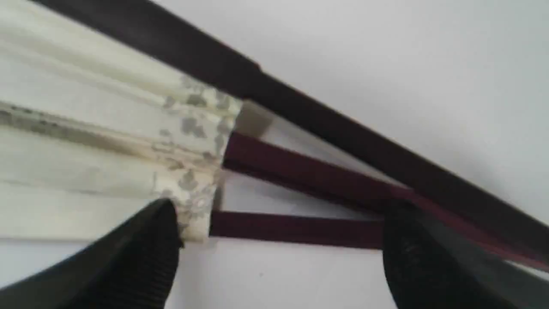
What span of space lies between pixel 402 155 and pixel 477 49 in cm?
6.7

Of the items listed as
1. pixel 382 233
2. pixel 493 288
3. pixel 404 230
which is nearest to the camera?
pixel 493 288

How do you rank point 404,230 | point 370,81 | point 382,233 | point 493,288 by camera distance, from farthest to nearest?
point 370,81 > point 382,233 > point 404,230 > point 493,288

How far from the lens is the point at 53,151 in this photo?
0.116 metres

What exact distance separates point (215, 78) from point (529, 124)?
13.1cm

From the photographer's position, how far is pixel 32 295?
0.211ft

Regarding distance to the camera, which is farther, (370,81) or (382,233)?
(370,81)

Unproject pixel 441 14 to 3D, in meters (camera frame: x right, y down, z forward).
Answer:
(0.067, -0.048, 0.160)

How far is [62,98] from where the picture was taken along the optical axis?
0.357ft

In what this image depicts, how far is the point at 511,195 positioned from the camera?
15.9 centimetres

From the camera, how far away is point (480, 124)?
15.9cm

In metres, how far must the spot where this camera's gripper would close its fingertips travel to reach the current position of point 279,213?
0.018

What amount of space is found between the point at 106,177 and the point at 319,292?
0.270 ft

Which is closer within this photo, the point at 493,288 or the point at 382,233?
the point at 493,288

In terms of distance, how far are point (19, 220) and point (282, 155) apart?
8.2 cm

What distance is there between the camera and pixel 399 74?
155 millimetres

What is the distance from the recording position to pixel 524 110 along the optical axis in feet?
0.533

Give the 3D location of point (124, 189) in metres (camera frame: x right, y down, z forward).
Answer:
(-0.047, 0.018, 0.121)

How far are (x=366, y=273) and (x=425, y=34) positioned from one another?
0.096 metres

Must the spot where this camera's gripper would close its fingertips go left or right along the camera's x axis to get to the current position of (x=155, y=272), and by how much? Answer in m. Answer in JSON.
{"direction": "left", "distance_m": 0.032}

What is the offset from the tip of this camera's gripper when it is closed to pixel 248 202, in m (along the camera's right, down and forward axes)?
(-0.011, -0.005, 0.017)

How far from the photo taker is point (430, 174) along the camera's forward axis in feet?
0.428

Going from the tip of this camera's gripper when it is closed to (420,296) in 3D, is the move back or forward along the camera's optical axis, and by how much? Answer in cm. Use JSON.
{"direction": "back", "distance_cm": 2.7}

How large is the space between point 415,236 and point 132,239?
6.7 centimetres

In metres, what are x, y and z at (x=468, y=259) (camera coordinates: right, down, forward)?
(0.039, 0.026, 0.080)

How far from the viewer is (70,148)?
11.6 centimetres

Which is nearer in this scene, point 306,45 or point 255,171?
point 255,171
